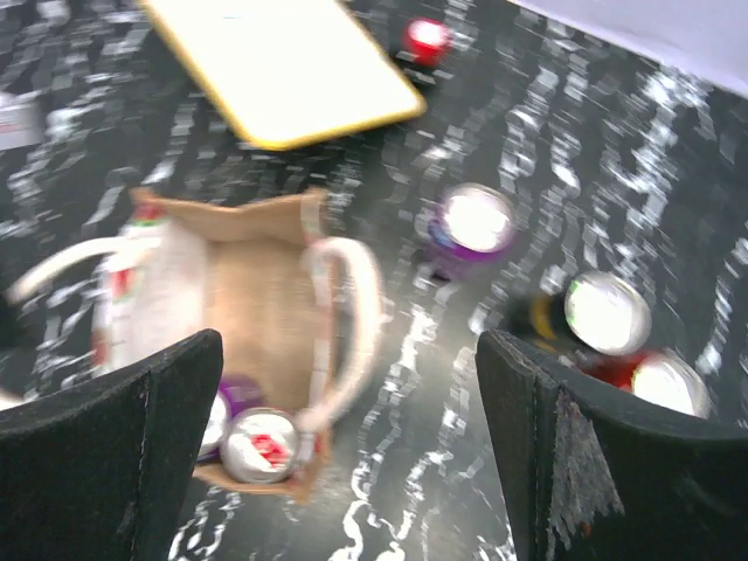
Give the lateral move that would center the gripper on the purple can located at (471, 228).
right by 8.8 cm
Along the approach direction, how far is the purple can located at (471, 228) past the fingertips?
18.3 cm
